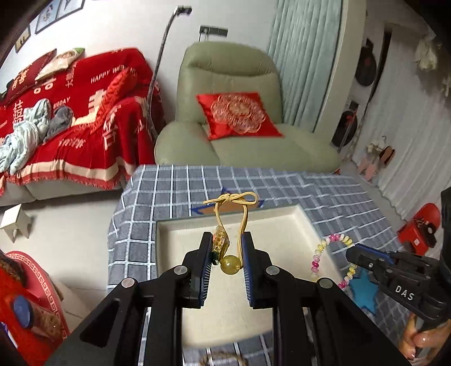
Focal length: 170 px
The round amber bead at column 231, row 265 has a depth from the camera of 113 mm.
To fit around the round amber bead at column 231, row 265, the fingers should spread 15 mm.
